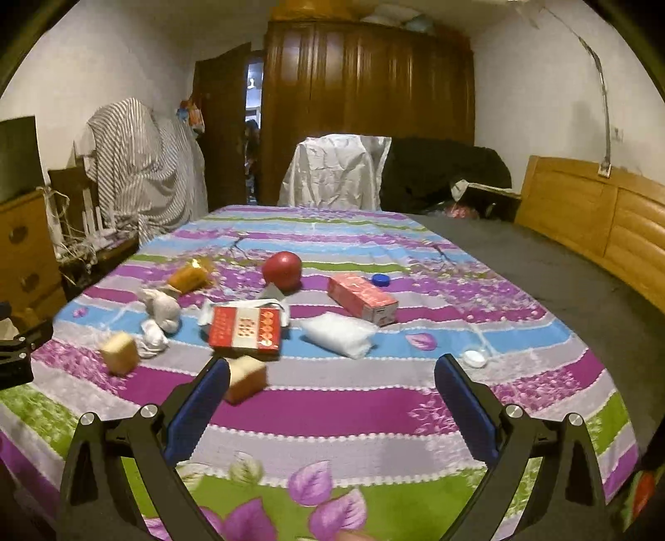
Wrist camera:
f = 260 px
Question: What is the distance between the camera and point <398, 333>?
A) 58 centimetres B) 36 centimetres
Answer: B

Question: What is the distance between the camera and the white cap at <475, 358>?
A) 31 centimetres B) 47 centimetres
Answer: A

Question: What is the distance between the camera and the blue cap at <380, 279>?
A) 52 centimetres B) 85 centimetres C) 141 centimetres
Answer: A

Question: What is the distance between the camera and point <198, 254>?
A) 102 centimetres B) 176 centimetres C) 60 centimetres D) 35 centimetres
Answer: C

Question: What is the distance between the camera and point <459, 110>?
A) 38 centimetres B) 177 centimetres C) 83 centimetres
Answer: B

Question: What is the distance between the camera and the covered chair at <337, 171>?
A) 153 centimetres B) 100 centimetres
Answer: A

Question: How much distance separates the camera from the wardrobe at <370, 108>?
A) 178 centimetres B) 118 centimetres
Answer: A

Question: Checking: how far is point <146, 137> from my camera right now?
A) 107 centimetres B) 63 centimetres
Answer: A

